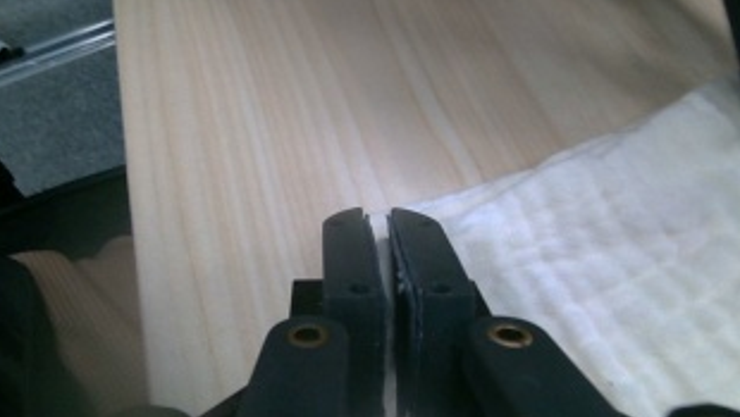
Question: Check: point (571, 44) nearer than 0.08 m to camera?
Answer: no

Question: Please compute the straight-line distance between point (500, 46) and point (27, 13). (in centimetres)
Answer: 147.1 cm

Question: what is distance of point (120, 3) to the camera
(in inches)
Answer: 6.9 in

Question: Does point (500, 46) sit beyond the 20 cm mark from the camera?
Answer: no

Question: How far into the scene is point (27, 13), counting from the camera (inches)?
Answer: 48.6 in

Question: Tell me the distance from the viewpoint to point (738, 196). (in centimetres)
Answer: 12.1 cm

